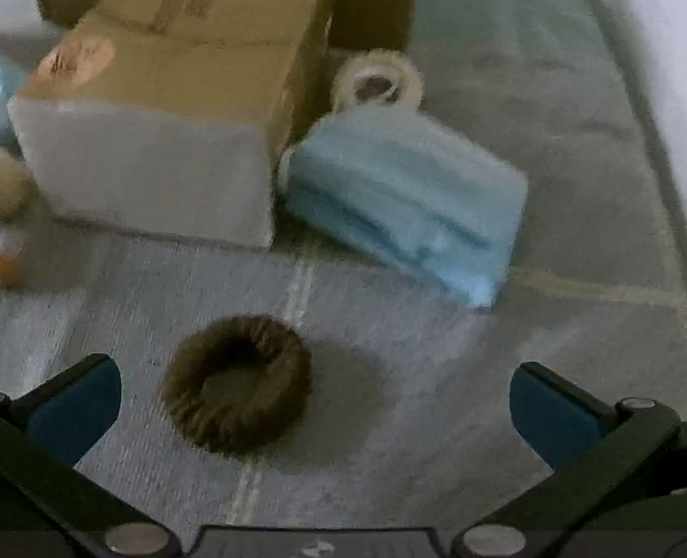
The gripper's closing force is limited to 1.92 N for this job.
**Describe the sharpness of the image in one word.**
Soft

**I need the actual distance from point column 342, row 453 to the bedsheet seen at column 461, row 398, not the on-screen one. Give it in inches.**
1.6in.

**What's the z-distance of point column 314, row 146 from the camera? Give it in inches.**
7.9in.

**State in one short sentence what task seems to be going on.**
The open gripper seems to be moving in to pick up the scrunchie.

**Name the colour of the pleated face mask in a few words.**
Light blue

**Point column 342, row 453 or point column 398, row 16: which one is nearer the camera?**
Point column 342, row 453.

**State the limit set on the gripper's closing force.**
1.92 N

